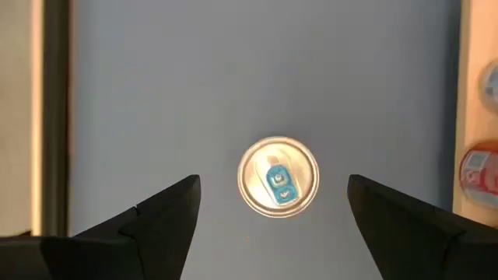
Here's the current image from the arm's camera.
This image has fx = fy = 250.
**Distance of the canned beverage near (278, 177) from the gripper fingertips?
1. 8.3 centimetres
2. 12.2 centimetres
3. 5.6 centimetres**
3. 5.6 centimetres

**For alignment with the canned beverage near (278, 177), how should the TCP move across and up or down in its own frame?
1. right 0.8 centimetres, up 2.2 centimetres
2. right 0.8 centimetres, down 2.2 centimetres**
2. right 0.8 centimetres, down 2.2 centimetres

